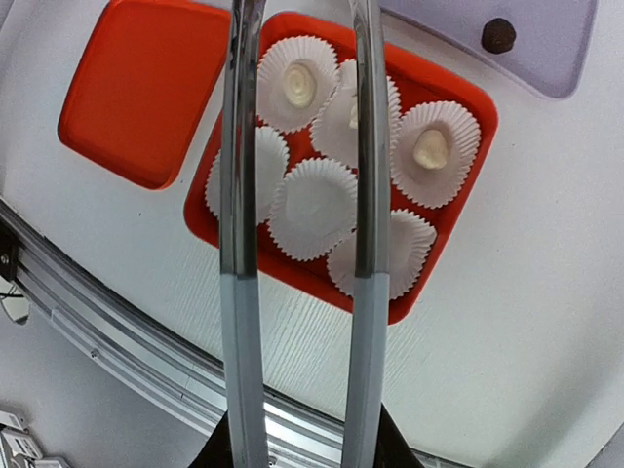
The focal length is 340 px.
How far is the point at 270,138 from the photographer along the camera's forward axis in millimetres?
256

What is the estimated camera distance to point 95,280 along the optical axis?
0.34 meters

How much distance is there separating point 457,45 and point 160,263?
0.35 metres

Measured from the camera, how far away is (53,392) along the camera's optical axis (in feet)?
1.24

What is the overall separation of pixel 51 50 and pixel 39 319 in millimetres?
367

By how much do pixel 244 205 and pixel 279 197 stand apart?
0.20 meters

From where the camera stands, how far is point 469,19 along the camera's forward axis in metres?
0.23

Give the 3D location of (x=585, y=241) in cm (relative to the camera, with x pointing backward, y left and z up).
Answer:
(-24.2, -26.7, -0.7)

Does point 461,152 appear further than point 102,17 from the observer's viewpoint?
No

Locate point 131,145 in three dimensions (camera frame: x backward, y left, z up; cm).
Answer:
(-30.1, 17.6, 9.0)

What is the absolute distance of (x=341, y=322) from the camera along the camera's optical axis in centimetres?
29.3

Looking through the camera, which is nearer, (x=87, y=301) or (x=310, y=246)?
(x=310, y=246)

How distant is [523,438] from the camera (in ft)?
0.91

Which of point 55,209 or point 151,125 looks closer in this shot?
point 151,125

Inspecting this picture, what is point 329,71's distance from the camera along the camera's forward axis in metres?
0.24

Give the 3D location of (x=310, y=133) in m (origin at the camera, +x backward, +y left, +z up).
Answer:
(-0.261, -0.004, 0.081)

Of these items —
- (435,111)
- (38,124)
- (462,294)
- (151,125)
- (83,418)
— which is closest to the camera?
(435,111)

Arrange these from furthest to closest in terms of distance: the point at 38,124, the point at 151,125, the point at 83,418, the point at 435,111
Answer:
the point at 83,418, the point at 38,124, the point at 151,125, the point at 435,111

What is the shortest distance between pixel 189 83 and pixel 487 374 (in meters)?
0.40

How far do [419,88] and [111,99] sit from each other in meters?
0.30

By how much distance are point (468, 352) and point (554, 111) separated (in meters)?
0.24

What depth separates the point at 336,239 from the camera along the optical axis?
10.20 inches

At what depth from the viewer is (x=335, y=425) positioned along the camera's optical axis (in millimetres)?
304
